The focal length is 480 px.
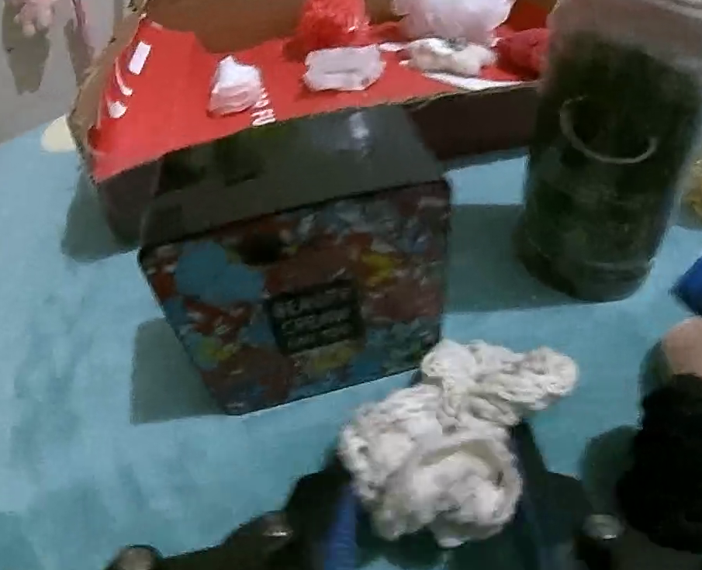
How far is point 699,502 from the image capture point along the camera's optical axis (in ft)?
0.25

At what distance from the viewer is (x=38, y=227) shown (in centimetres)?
21.9

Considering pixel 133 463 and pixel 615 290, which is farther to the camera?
pixel 615 290

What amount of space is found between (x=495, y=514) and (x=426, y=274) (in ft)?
0.19

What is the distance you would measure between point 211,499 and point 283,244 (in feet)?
0.23

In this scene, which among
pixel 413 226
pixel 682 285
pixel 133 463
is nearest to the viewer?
pixel 413 226

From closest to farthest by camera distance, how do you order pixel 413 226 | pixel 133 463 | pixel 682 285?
pixel 413 226
pixel 133 463
pixel 682 285

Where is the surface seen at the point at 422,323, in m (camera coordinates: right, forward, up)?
(0.019, 0.124, -0.010)

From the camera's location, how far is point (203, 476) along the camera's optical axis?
4.69 inches

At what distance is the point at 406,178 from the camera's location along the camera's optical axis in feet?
0.31

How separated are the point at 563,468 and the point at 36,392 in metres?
0.18

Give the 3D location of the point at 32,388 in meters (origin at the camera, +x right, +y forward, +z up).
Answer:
(-0.120, 0.145, -0.035)

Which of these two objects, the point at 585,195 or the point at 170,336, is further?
the point at 170,336

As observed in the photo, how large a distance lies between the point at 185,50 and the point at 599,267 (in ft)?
1.07

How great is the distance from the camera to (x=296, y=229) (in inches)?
3.72

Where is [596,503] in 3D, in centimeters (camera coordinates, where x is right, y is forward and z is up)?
(6.1, 10.1, -5.7)

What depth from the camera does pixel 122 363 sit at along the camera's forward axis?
14.9 centimetres

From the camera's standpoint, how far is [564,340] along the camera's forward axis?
13.9 centimetres

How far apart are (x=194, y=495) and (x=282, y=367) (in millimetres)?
44

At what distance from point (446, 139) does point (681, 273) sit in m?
0.12

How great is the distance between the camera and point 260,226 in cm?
9.2

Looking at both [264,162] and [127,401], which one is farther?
[127,401]

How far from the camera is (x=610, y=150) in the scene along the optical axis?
0.372 feet
